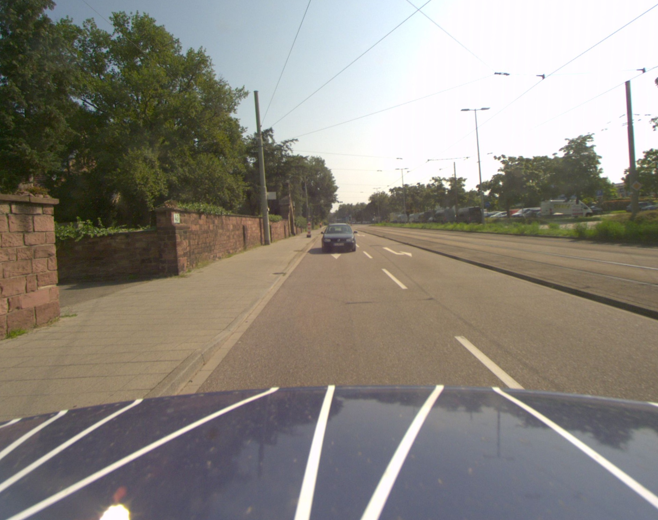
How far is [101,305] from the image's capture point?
7.28 meters

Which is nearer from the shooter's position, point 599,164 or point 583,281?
point 583,281

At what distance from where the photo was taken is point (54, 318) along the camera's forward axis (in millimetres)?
5358

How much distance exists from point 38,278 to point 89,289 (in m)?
4.83

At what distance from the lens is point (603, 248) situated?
1219 cm

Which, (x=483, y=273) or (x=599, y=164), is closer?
(x=483, y=273)

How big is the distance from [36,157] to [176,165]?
14859 mm

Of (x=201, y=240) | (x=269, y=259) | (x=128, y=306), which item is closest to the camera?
(x=128, y=306)

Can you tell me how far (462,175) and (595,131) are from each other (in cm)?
2522

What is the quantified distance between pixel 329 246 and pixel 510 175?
31.7 meters

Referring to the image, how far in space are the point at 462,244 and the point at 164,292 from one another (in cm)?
1448

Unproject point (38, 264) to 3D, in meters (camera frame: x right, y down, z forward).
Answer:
(-4.43, 0.05, 4.97)

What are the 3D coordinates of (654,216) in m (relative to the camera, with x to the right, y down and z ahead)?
(22.08, -2.97, 21.30)

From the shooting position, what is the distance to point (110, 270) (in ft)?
33.4

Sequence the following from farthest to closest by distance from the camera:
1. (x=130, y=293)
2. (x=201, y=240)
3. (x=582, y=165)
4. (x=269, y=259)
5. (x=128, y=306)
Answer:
1. (x=582, y=165)
2. (x=269, y=259)
3. (x=201, y=240)
4. (x=130, y=293)
5. (x=128, y=306)

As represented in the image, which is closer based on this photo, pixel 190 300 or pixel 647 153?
pixel 190 300

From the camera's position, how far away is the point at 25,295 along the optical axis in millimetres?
4813

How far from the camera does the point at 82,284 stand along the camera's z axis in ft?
32.0

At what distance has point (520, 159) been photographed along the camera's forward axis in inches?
1509

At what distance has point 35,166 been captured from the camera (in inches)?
420

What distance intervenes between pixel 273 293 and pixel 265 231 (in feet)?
47.3

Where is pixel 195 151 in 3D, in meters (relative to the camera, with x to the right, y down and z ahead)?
(-13.58, -11.02, 31.75)

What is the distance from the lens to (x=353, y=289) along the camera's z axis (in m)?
7.83
